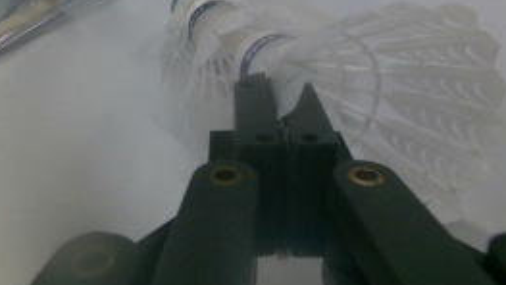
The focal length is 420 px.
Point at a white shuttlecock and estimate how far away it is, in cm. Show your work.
Pixel: (239, 39)
Edge pixels: (164, 77), (497, 107)
Span in pixels = sqrt((497 - 164)^2 + (107 - 77)^2) = 334 px
Actual span: about 13.4 cm
Depth = focal length * actual span / span in pixels = 420 * 13.4 / 334 = 16.9 cm
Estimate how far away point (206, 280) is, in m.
0.049
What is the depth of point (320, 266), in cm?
12.8
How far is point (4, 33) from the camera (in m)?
0.241
